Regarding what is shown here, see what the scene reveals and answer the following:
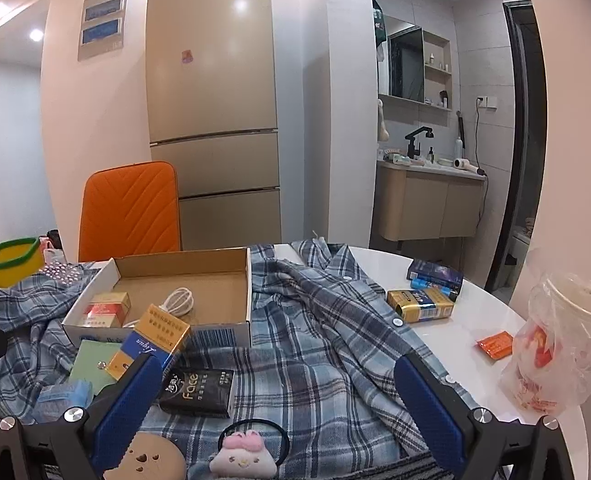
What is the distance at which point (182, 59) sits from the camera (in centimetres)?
87.3

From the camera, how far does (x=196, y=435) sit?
17.8 centimetres

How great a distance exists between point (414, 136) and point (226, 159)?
1.275 m

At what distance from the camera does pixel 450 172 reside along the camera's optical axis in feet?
4.524

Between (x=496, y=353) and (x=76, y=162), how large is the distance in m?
1.992

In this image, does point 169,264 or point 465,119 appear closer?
point 169,264

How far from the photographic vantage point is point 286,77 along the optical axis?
1.472m

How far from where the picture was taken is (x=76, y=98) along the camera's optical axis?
3.763 feet

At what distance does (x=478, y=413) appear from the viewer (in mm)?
57

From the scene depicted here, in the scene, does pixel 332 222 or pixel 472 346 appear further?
pixel 332 222

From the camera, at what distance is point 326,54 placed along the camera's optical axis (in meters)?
1.090

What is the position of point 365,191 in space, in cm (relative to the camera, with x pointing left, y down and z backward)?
(-34.3, -23.9, -133.3)

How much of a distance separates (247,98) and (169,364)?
40.78 inches

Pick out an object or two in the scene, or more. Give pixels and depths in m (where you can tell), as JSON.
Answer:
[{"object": "cardboard box", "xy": [245, 286]}, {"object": "blue plaid shirt", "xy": [324, 331], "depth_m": 0.314}, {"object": "pink plush hair tie", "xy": [243, 456]}, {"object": "tan round pouch", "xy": [146, 472], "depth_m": 0.119}, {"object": "bagged cup", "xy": [561, 349]}, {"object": "black tissue pack", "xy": [199, 392], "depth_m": 0.203}]

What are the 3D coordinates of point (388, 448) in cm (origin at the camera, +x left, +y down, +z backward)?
(-7.6, 15.6, -16.3)

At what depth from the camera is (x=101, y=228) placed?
26.65 inches

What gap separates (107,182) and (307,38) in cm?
130.9

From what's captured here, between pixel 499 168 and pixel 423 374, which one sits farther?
pixel 499 168
